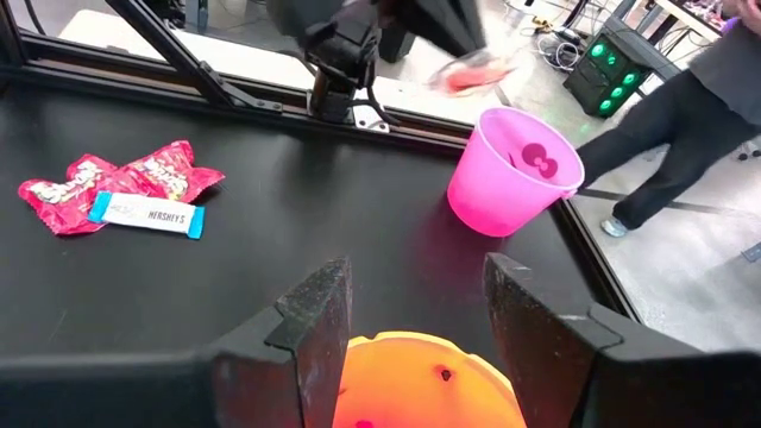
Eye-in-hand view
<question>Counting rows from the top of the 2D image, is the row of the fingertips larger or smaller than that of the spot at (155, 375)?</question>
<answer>Smaller</answer>
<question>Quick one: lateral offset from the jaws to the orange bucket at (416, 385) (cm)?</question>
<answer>Right by 1.4 centimetres</answer>
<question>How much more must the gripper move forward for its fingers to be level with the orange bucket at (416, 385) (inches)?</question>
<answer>~4.1 inches</answer>
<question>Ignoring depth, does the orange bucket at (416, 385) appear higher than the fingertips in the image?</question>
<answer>No</answer>
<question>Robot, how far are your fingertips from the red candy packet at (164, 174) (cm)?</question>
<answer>~37.0 centimetres</answer>
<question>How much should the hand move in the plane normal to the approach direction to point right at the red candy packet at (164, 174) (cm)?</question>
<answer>Left by 23.0 centimetres, then down by 4.6 centimetres</answer>
